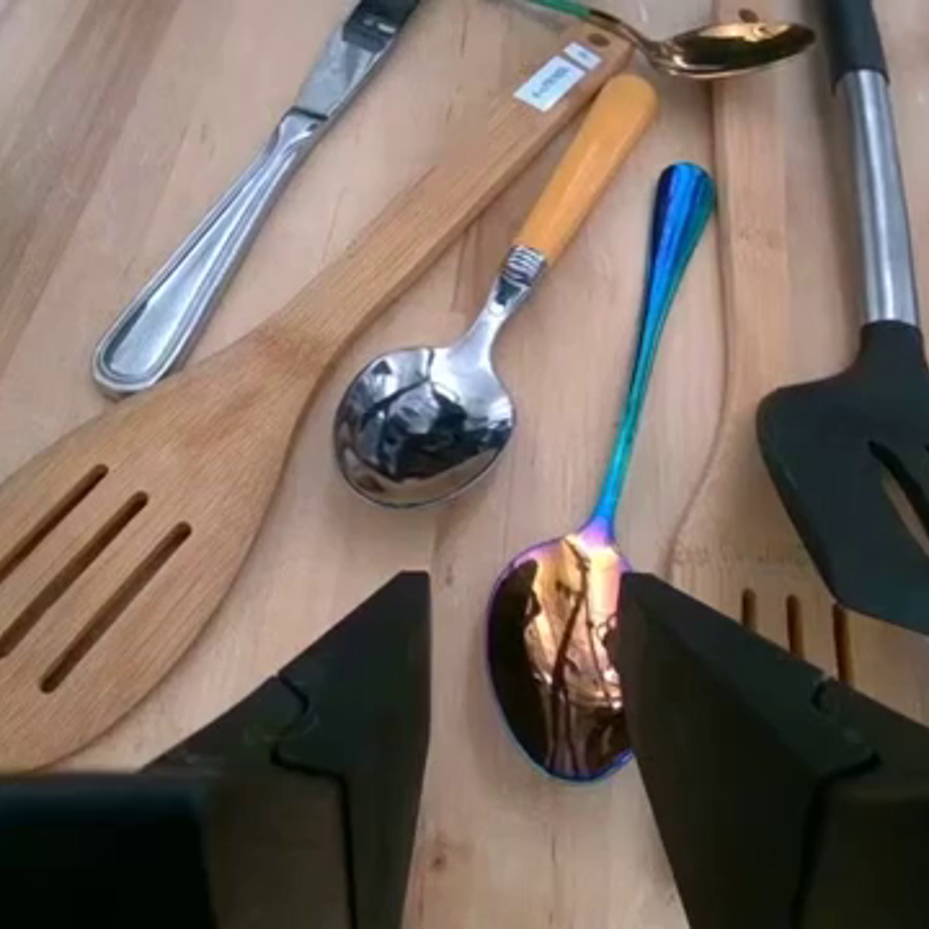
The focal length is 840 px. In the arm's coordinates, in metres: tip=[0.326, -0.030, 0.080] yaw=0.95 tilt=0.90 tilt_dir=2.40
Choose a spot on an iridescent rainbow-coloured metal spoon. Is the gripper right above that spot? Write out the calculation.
Iridescent rainbow-coloured metal spoon: at (574, 656)
Going straight down, the gripper lands at: (447, 756)
Offset right in the image: about 0.023 m
Offset up in the image: about 0.015 m
Image right, in the arm's axes = (cos(yaw), sin(yaw)) = (cos(0.95), sin(0.95)) = (0.582, 0.813)
Image up, in the arm's axes = (-sin(yaw), cos(yaw)) = (-0.813, 0.582)
Move = offset right * image right + offset up * image up = 0.023 * (0.582, 0.813) + 0.015 * (-0.813, 0.582) = (0.001, 0.027) m
Target = tip + move = (0.326, -0.030) + (0.001, 0.027) = (0.327, -0.003) m
Length of the move = sqrt(0.001^2 + 0.027^2) = 0.027 m
Lined up (within 0.02 m)? 0.027 >= 0.02, so no
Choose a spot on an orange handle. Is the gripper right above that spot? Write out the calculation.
Orange handle: at (589, 169)
Going straight down, the gripper lands at: (447, 756)
Offset right in the image: about 0.042 m
Offset up in the image: about 0.174 m
Image right, in the arm's axes = (cos(yaw), sin(yaw)) = (cos(0.95), sin(0.95)) = (0.582, 0.813)
Image up, in the arm's axes = (-sin(yaw), cos(yaw)) = (-0.813, 0.582)
Move = offset right * image right + offset up * image up = 0.042 * (0.582, 0.813) + 0.174 * (-0.813, 0.582) = (-0.117, 0.135) m
Target = tip + move = (0.326, -0.030) + (-0.117, 0.135) = (0.209, 0.105) m
Length of the move = sqrt((-0.117)^2 + 0.135^2) = 0.179 m
Lined up (within 0.02 m)? 0.179 >= 0.02, so no
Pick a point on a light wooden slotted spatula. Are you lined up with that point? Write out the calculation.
Light wooden slotted spatula: at (112, 558)
Going straight down, the gripper lands at: (447, 756)
Offset right in the image: about -0.075 m
Offset up in the image: about 0.036 m
Image right, in the arm's axes = (cos(yaw), sin(yaw)) = (cos(0.95), sin(0.95)) = (0.582, 0.813)
Image up, in the arm's axes = (-sin(yaw), cos(yaw)) = (-0.813, 0.582)
Move = offset right * image right + offset up * image up = -0.075 * (0.582, 0.813) + 0.036 * (-0.813, 0.582) = (-0.073, -0.040) m
Target = tip + move = (0.326, -0.030) + (-0.073, -0.040) = (0.253, -0.070) m
Length of the move = sqrt((-0.073)^2 + (-0.040)^2) = 0.083 m
Lined up (within 0.02 m)? 0.083 >= 0.02, so no
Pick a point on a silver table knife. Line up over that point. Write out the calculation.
Silver table knife: at (228, 233)
Going straight down, the gripper lands at: (447, 756)
Offset right in the image: about -0.063 m
Offset up in the image: about 0.137 m
Image right, in the arm's axes = (cos(yaw), sin(yaw)) = (cos(0.95), sin(0.95)) = (0.582, 0.813)
Image up, in the arm's axes = (-sin(yaw), cos(yaw)) = (-0.813, 0.582)
Move = offset right * image right + offset up * image up = -0.063 * (0.582, 0.813) + 0.137 * (-0.813, 0.582) = (-0.148, 0.029) m
Target = tip + move = (0.326, -0.030) + (-0.148, 0.029) = (0.178, -0.001) m
Length of the move = sqrt((-0.148)^2 + 0.029^2) = 0.151 m
Already lined up (within 0.02 m)? 0.151 >= 0.02, so no
